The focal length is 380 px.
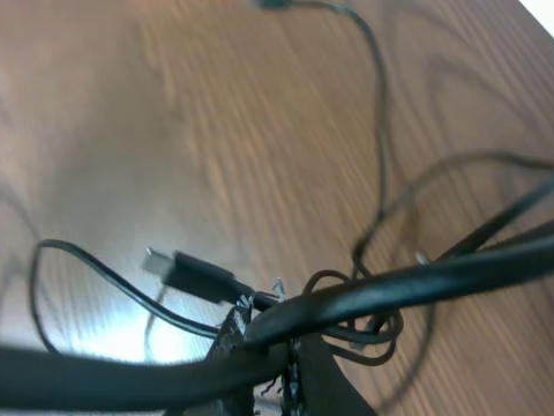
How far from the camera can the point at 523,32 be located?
1.172 ft

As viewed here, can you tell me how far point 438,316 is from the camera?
306 millimetres

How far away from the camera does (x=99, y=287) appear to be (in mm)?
352

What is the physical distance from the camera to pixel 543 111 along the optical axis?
13.22 inches

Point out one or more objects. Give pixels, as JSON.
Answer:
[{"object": "black plug", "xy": [188, 274]}, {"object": "knot", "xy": [358, 326]}]

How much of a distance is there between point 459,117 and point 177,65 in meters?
0.29

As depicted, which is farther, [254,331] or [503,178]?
[503,178]

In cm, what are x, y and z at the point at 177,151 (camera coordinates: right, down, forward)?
(-10.2, -5.7, 37.7)

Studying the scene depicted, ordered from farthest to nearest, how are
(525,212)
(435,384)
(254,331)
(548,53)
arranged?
(548,53)
(525,212)
(435,384)
(254,331)

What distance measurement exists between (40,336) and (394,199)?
0.35 m

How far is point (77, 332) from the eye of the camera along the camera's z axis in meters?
0.34

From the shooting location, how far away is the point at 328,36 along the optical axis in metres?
0.39

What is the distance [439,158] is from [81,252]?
351 mm

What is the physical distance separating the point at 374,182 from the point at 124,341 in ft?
0.88

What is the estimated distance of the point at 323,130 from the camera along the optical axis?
1.182 ft

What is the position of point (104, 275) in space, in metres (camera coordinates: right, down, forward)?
(-0.167, 0.065, 0.354)

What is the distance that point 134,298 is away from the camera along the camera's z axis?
34.4 cm

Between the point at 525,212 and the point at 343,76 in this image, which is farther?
the point at 343,76
